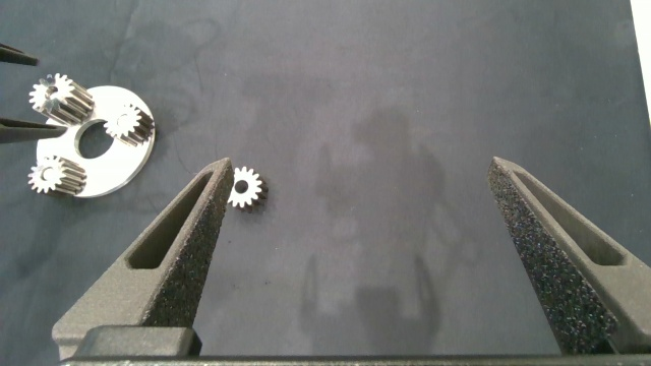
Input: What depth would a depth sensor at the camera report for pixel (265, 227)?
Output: Roughly 0.347 meters.
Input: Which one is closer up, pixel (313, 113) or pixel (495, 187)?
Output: Pixel (495, 187).
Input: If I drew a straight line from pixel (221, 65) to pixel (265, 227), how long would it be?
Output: Roughly 0.213 meters.
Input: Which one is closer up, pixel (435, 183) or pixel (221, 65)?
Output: Pixel (435, 183).
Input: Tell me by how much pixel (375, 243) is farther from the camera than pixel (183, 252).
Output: Roughly 0.250 meters.
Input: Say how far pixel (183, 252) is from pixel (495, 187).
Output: Roughly 0.107 meters.
